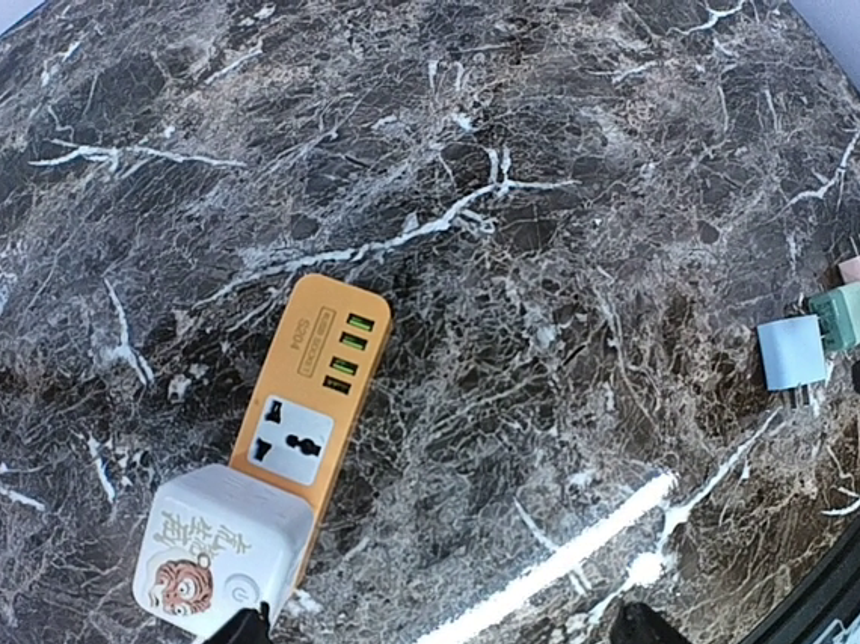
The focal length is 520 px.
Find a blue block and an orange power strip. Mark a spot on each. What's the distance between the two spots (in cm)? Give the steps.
Blue block: at (792, 353), depth ≈ 26.3 cm
Orange power strip: at (323, 355), depth ≈ 23.6 cm
Difference across the image ≈ 26.8 cm
Depth difference = 26.3 - 23.6 = 2.7 cm
Straight-line distance = √(difference across the image² + depth difference²) = √(26.8² + 2.7²) = 26.9 cm
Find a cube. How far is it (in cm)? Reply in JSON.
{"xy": [844, 308], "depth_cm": 27.1}
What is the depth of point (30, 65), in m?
0.268
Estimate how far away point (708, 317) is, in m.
0.288
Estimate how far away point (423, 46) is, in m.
0.291
